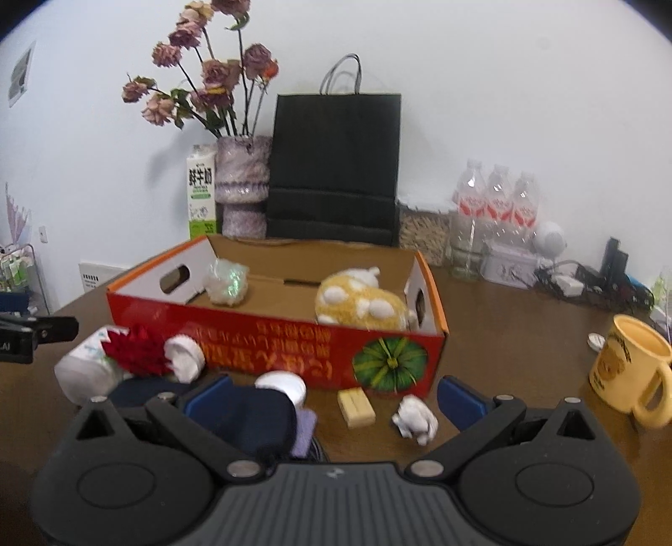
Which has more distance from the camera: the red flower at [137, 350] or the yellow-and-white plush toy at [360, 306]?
The yellow-and-white plush toy.

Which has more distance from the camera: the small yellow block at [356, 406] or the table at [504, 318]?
The table.

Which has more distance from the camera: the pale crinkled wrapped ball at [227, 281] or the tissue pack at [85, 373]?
The pale crinkled wrapped ball.

